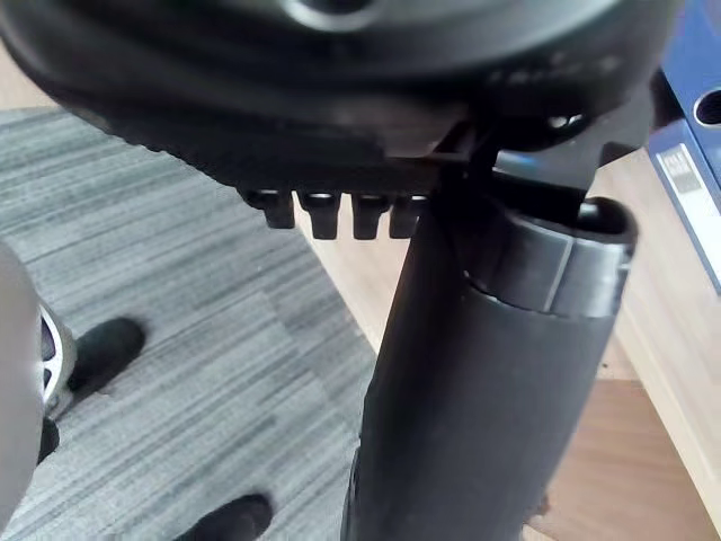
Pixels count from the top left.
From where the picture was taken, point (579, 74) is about 0.04 m away.
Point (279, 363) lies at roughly 0.57 m from the camera.
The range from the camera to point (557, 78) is 0.04 m.
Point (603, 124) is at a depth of 0.06 m.
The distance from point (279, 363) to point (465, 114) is 0.57 m.
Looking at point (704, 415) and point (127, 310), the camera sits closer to point (704, 415).
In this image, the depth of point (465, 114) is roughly 0.04 m.
